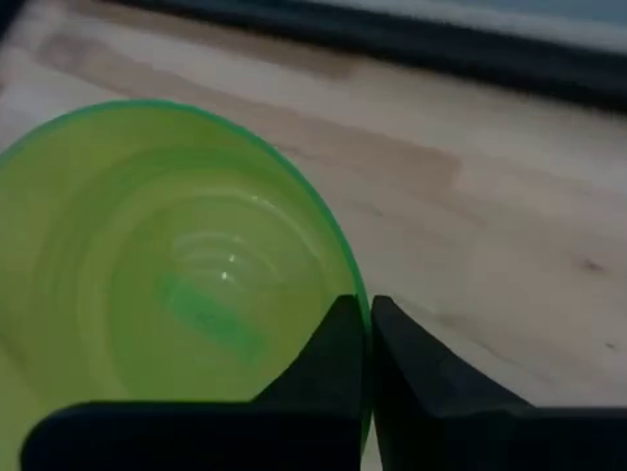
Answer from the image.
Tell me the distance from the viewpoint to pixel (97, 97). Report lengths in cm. 31cm
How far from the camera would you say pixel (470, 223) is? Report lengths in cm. 18cm
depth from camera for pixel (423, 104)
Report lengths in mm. 210mm
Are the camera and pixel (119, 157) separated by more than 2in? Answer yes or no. yes
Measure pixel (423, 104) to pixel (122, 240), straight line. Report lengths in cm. 15cm
